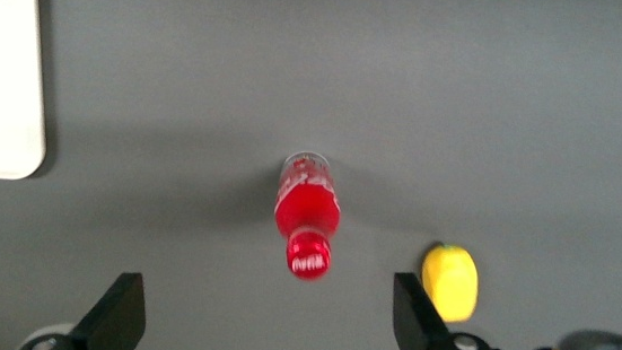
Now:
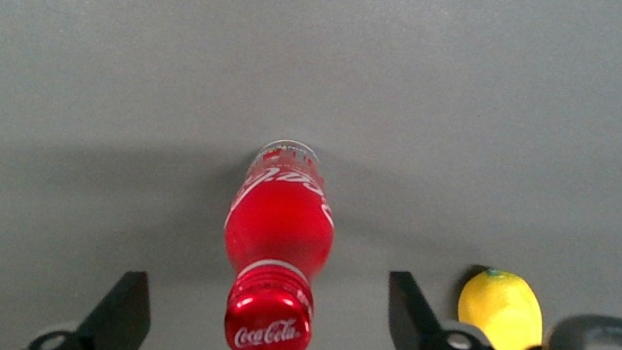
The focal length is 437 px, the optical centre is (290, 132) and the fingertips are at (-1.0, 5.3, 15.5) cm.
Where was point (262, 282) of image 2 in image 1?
[305, 238]
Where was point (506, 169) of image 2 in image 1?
[458, 175]
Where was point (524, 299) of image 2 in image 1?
[466, 264]
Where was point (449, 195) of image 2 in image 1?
[418, 192]
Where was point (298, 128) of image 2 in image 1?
[316, 142]
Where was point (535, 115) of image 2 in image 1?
[480, 138]
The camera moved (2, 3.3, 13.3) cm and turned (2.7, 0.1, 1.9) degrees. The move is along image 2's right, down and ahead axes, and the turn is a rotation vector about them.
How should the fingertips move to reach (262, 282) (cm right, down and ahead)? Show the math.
Same point in image 1: (305, 238)
Lens distortion: small
With the camera's turn undone = (305, 238) rotated by (-2.7, -0.1, -1.9) degrees = (308, 260)
Disparity in x = 308 − 262 = 46 px
Pixels from centre = 308 − 290 = 18 px
Depth = (focal length × move right − pixels from centre × move ahead) / disparity = (437 × 2 − 18 × 13.3) / 46 = (874 − 239.4) / 46 = 634.6 / 46 = 13.8 cm
Right of the camera = (x − centre x) × depth / focal length = (262 − 290) × 13.8 / 437 = -0.9 cm
Down from the camera = (y − centre y) × depth / focal length = (282 − 132) × 13.8 / 437 = 4.7 cm
Offset = (right, down, depth) − fingertips = (-0.9, 4.7, 13.8) − (-1.0, 5.3, 15.5) = (0.1, -0.6, -1.7) cm
Would the fingertips close on that exact spot? yes
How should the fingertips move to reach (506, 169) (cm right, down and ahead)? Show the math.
Same point in image 1: (458, 175)
Lens distortion: small
With the camera's turn undone = (458, 175) rotated by (-2.7, -0.1, -1.9) degrees = (460, 190)
Disparity in x = 460 − 506 = -46 px
Pixels from centre = 460 − 290 = 170 px
Depth = (focal length × move right − pixels from centre × move ahead) / disparity = (437 × 2 − 170 × 13.3) / (-46) = (874 − 2261) / (-46) = -1387 / (-46) = 30.2 cm
Right of the camera = (x − centre x) × depth / focal length = (506 − 290) × 30.2 / 437 = 14.9 cm
Down from the camera = (y − centre y) × depth / focal length = (169 − 132) × 30.2 / 437 = 2.6 cm
Offset = (right, down, depth) − fingertips = (14.9, 2.6, 30.2) − (-1.0, 5.3, 15.5) = (15.9, -2.7, 14.7) cm
Would the fingertips close on that exact spot? no
